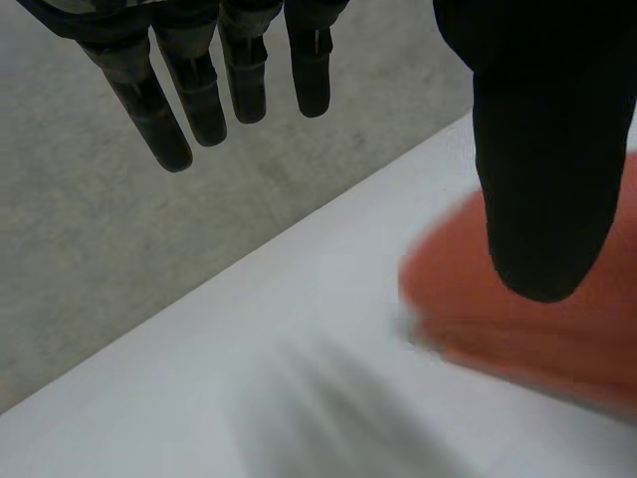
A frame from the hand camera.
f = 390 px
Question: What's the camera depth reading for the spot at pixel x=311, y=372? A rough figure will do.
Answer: 31 centimetres.

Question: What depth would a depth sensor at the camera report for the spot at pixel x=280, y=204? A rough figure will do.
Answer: That's 69 centimetres.

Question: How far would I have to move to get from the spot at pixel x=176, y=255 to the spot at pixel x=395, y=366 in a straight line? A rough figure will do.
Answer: It comes to 46 centimetres.

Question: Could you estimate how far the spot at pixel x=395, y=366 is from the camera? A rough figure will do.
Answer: About 27 centimetres.

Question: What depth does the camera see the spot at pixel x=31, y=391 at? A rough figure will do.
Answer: Its depth is about 57 centimetres.

